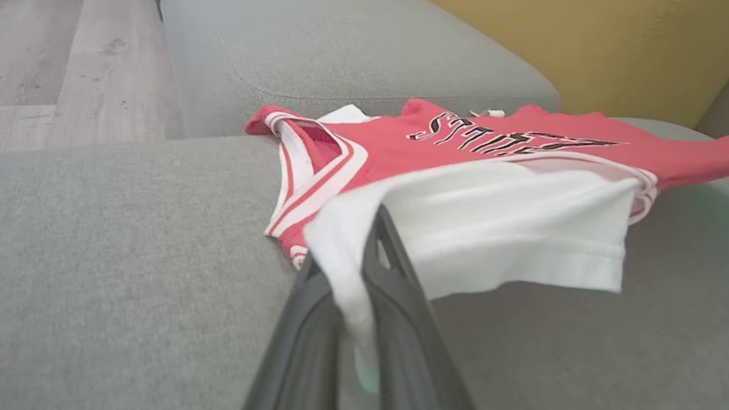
Of the spot at pixel (587, 307) and the spot at pixel (420, 131), the one sitting further away is the spot at pixel (420, 131).
Of the spot at pixel (164, 331) and the spot at pixel (26, 31), the more distant from the viewpoint is the spot at pixel (26, 31).
Measured from the camera, the spot at pixel (593, 389) is 202 mm away.
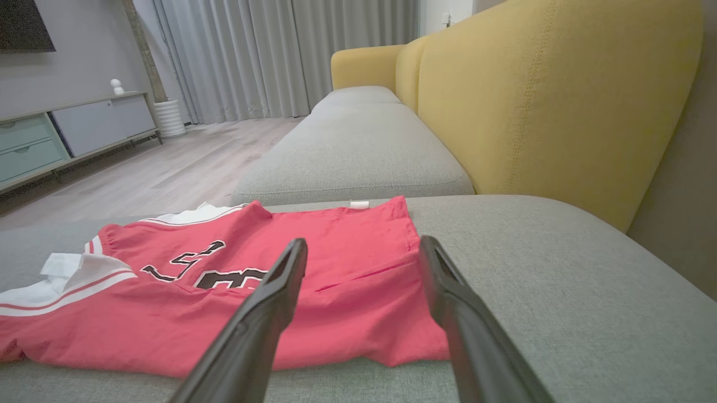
Of the spot at pixel (183, 322) and the spot at pixel (368, 45), the one sitting further away is the spot at pixel (368, 45).
Of the spot at pixel (260, 375) and the spot at pixel (387, 64), the more distant from the viewpoint is the spot at pixel (387, 64).
Measured from the camera, the spot at pixel (554, 100) is 443 mm away.
